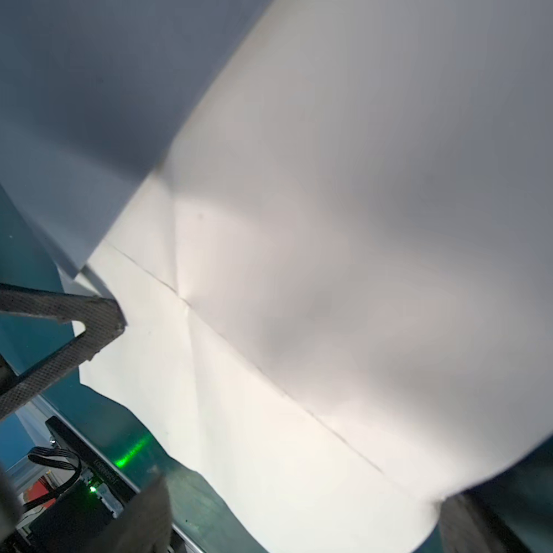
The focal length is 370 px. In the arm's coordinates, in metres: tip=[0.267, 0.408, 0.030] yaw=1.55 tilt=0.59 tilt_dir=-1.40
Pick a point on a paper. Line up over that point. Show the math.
Paper: at (464, 175)
Spot straight below the gripper: (342, 436)
Offset right in the picture: about 0.017 m
Offset up in the picture: about 0.076 m
Picture right, in the arm's axes = (cos(yaw), sin(yaw)) = (cos(1.55), sin(1.55)) = (0.021, 1.000)
Picture up, in the arm's axes = (-sin(yaw), cos(yaw)) = (-1.000, 0.021)
Move = offset right * picture right + offset up * picture up = 0.017 * (0.021, 1.000) + 0.076 * (-1.000, 0.021) = (-0.076, 0.019) m
New position = tip + move = (0.267, 0.408) + (-0.076, 0.019) = (0.191, 0.427) m
Distance to move = sqrt((-0.076)^2 + 0.019^2) = 0.078 m
Lined up to begin with (within 0.02 m)? 0.078 >= 0.02, so no
